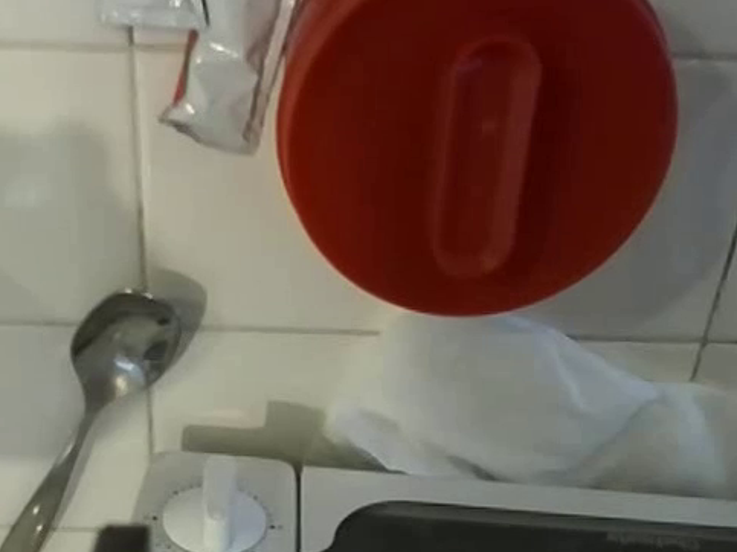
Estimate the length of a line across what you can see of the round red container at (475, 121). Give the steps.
True span ~ 11.8 cm
Edge pixels: (284, 74), (672, 147)
Span in pixels = sqrt((672 - 284)**2 + (147 - 74)**2) = 395 px
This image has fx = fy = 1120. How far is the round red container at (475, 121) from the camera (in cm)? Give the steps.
Depth = focal length * true span / span in pixels = 1120 * 11.8 / 395 = 33.5 cm
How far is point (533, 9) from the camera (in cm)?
31.0
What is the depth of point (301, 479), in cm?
48.7
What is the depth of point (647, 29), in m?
0.314
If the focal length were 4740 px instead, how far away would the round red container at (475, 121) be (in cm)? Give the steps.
Depth = focal length * true span / span in pixels = 4740 * 11.8 / 395 = 141.6 cm
